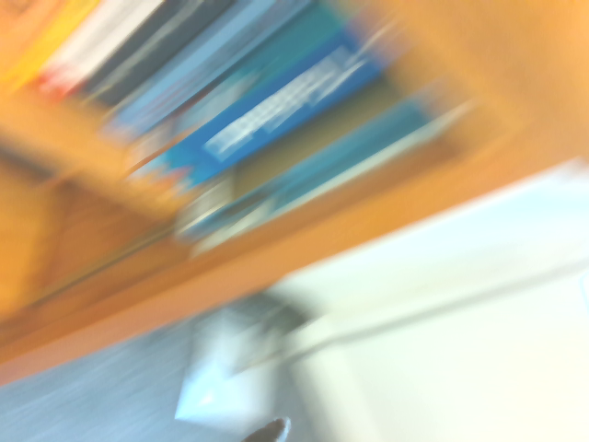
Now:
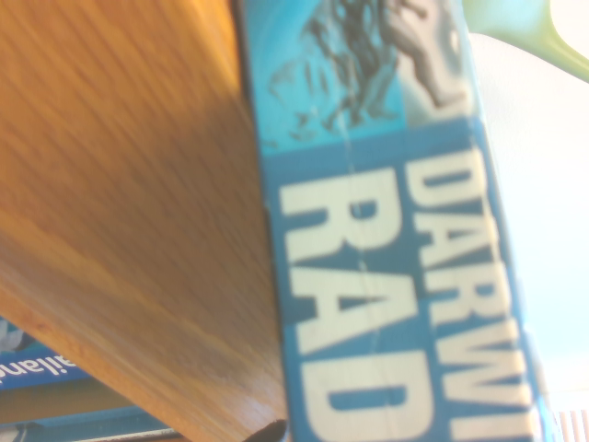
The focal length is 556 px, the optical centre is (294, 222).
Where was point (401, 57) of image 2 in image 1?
out of view
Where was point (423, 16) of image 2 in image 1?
out of view
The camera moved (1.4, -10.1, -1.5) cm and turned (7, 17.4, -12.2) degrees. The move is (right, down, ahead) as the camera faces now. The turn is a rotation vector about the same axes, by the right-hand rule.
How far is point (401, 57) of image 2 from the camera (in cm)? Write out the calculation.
Same point in image 1: out of view, so can't triangulate
Estimated depth ≈ 6.7 cm
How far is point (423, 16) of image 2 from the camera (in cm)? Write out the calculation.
Same point in image 1: out of view, so can't triangulate
Estimated depth ≈ 6.8 cm
